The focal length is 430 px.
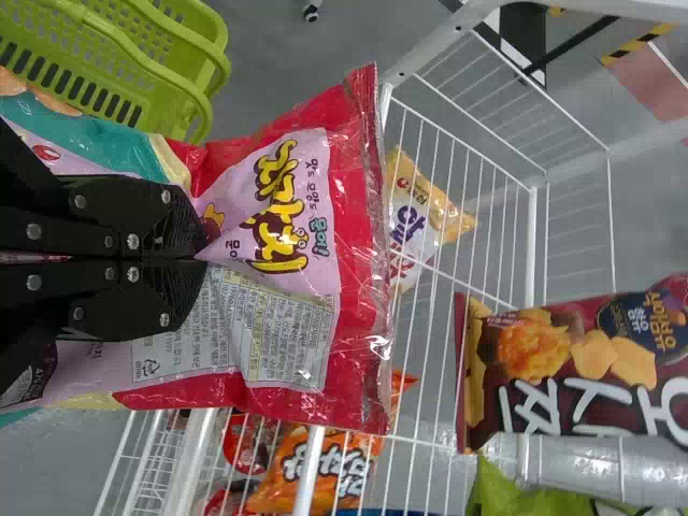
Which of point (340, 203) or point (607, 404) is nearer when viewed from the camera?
point (340, 203)

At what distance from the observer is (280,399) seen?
0.17 m

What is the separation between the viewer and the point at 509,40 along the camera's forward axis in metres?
2.55

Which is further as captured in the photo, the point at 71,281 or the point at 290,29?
the point at 290,29

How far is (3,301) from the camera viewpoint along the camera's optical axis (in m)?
0.09

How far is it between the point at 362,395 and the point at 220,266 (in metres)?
0.08

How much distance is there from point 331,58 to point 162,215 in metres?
1.72

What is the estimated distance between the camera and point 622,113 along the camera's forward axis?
10.655 ft

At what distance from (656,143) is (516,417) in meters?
0.32

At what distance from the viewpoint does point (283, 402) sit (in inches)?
6.57

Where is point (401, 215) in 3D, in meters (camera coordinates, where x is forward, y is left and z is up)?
(0.599, -0.074, 0.057)

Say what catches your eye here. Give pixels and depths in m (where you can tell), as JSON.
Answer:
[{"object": "crumpled bag", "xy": [290, 231], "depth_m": 0.172}, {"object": "basket", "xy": [161, 54]}]

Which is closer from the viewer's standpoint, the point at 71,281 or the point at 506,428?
the point at 71,281

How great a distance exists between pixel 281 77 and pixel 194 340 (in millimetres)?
1539

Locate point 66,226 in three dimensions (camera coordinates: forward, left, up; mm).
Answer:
(104, 70, 7)

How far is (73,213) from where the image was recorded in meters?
0.11

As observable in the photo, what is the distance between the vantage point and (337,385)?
167mm

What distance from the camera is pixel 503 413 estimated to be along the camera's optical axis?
367mm
